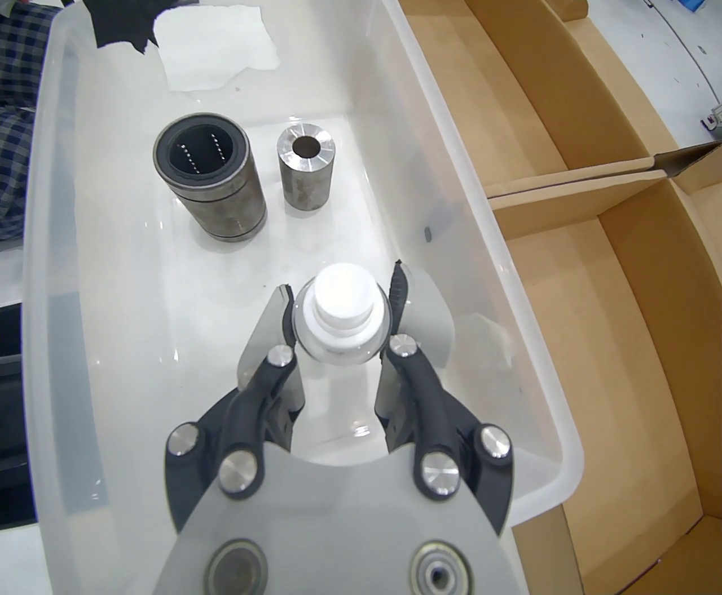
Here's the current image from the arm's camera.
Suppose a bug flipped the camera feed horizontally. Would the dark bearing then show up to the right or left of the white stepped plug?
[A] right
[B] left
[A]

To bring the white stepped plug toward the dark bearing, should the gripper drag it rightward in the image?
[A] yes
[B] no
[B]

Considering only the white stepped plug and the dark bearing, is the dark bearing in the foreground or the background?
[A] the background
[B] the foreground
[A]

